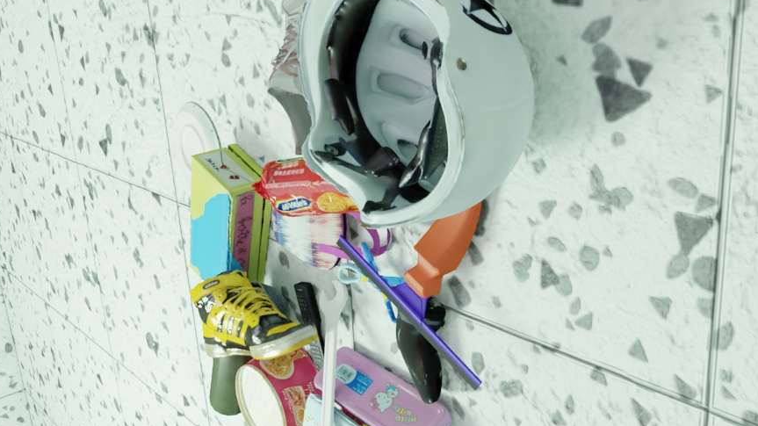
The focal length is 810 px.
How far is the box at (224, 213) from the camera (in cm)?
124.9
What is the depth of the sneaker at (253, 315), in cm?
114.4
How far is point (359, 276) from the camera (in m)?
0.994
